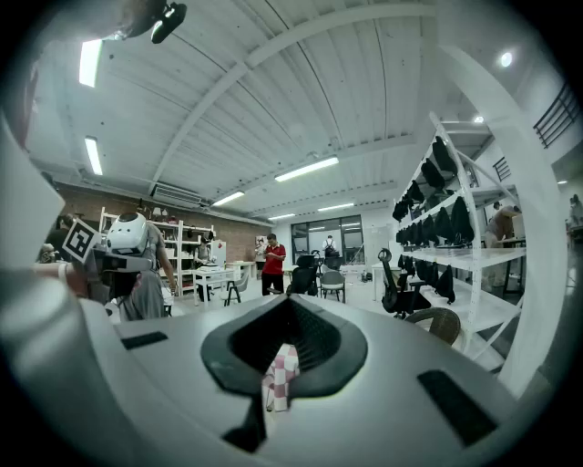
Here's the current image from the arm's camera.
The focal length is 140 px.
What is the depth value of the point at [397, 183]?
Approx. 10.5 feet
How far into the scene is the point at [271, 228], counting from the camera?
Approx. 19.2 feet
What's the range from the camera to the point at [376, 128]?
Approx. 5.3 feet
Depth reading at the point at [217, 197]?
Approx. 13.1 feet
